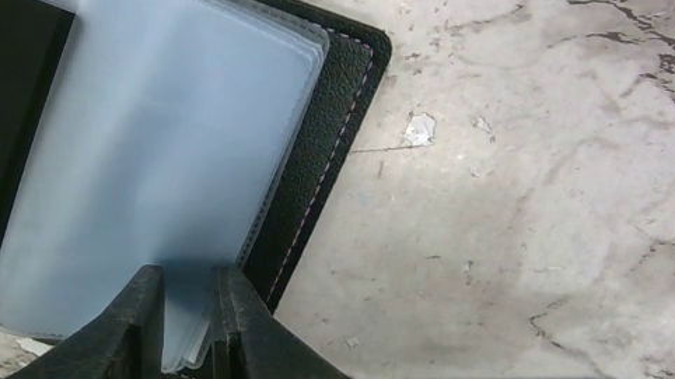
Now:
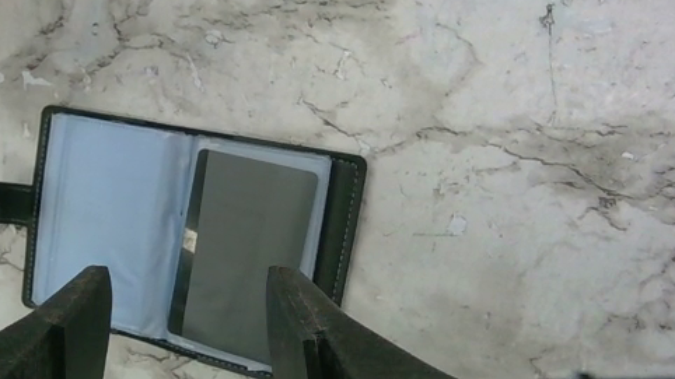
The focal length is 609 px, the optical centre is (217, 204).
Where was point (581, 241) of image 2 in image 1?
[623, 133]
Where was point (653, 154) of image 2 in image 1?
out of view
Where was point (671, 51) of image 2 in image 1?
out of view
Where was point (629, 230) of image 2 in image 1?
out of view
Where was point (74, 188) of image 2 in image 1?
out of view
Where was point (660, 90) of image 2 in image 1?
out of view
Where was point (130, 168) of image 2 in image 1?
out of view
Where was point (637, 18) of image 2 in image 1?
out of view
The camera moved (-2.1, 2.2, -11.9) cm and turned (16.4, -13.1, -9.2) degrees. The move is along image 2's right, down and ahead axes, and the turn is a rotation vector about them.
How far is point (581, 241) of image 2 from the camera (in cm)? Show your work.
In image 1: (623, 133)
Lens distortion: small
With the camera's turn undone = (623, 133) rotated by (-16.4, 13.1, 9.2) degrees = (873, 409)
Disparity in x = 873 − 581 = 292 px
Pixels from centre = 873 − 217 = 656 px
Depth = (focal length × move right − pixels from centre × move ahead) ÷ disparity = (609 × (-2.1) − 656 × (-11.9)) ÷ 292 = (-1278.9 − (-7806.4)) ÷ 292 = 6527.5 ÷ 292 = 22.4 cm
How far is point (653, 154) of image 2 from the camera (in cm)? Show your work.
In image 1: out of view, so can't triangulate
Depth by eye ≈ 21.5 cm
